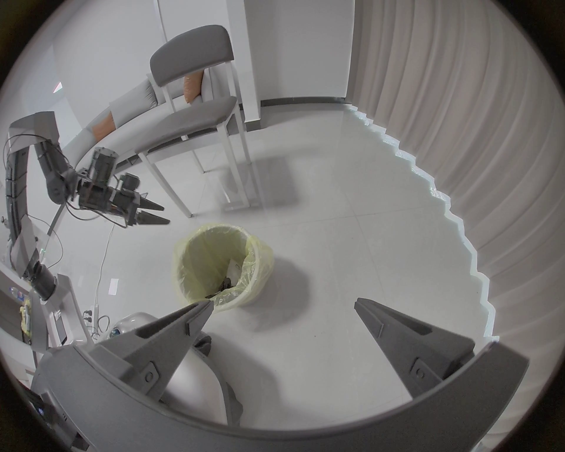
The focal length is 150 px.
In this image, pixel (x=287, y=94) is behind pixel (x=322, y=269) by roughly 36.6 inches.
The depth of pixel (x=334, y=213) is 27.6 inches.
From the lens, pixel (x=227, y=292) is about 12.7 inches away.
